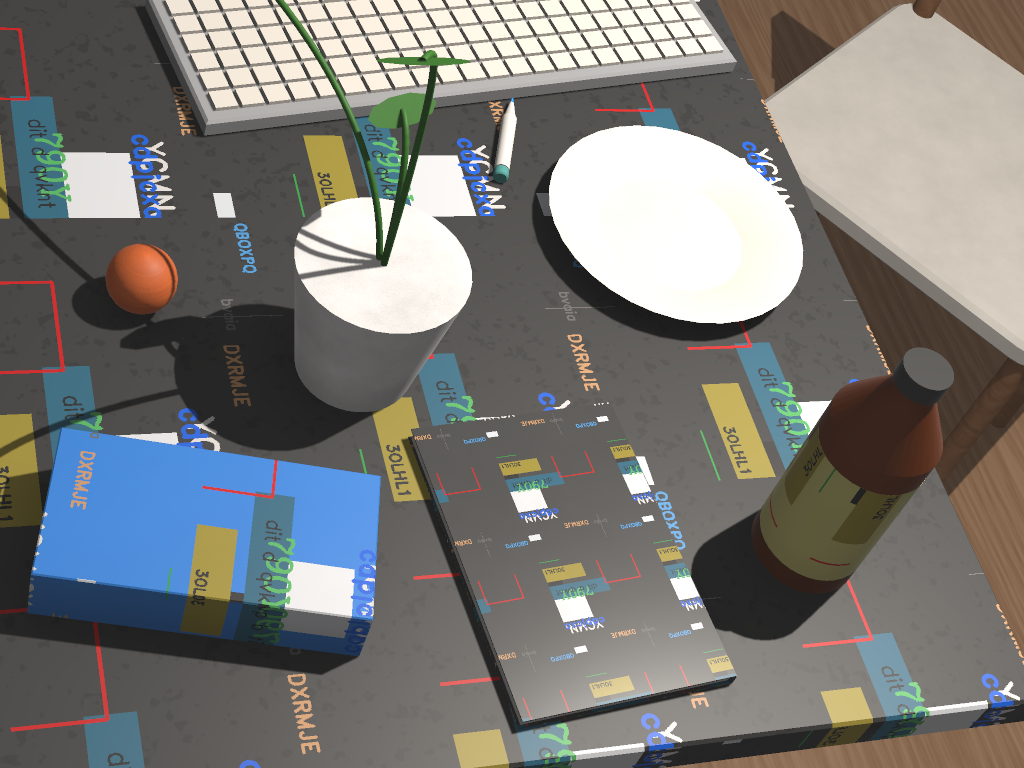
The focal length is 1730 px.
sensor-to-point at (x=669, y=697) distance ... 98.9 cm
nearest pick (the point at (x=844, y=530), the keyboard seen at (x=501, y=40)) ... the point at (x=844, y=530)
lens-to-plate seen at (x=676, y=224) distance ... 123.1 cm
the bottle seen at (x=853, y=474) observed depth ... 97.8 cm
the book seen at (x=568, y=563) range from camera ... 101.8 cm
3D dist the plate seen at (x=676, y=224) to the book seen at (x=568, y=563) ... 31.7 cm
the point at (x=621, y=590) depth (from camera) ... 101.6 cm
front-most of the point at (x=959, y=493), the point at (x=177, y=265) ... the point at (x=177, y=265)
